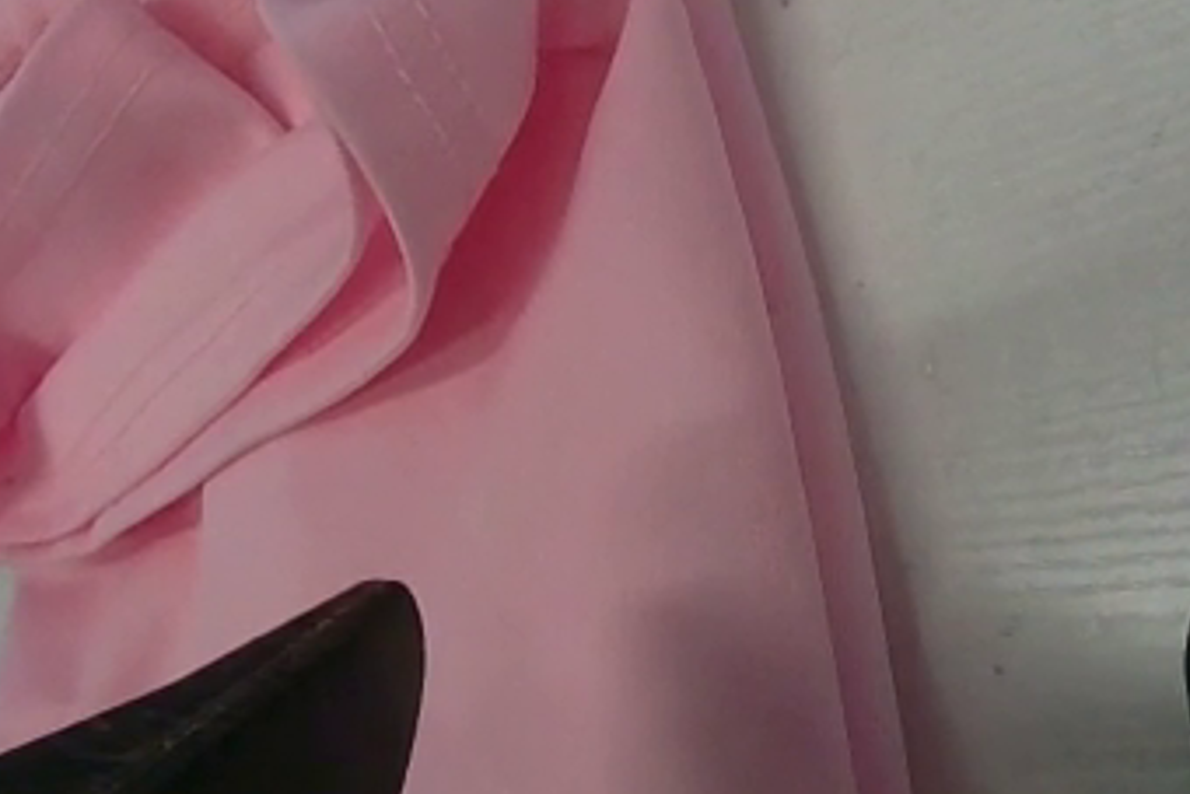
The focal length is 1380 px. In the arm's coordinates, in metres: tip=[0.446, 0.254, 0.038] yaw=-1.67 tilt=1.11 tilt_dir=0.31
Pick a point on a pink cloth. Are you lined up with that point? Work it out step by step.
Pink cloth: pixel (365, 250)
Going straight down, the gripper lands at: (929, 591)
Gap right in the picture ≈ -0.094 m
Gap up in the picture ≈ 0.053 m
Picture right, in the arm's axes = (cos(yaw), sin(yaw)) = (cos(-1.67), sin(-1.67)) = (-0.099, -0.995)
Picture up, in the arm's axes = (-sin(yaw), cos(yaw)) = (0.995, -0.099)
Move = gap right × picture right + gap up × picture up = -0.094 × (-0.099, -0.995) + 0.053 × (0.995, -0.099) = (0.062, 0.088) m
Goal = tip + move = (0.446, 0.254) + (0.062, 0.088) = (0.508, 0.342) m
Distance to move = √(0.062² + 0.088²) = 0.108 m
Lined up (within 0.02 m)? 0.108 ≥ 0.02, so no
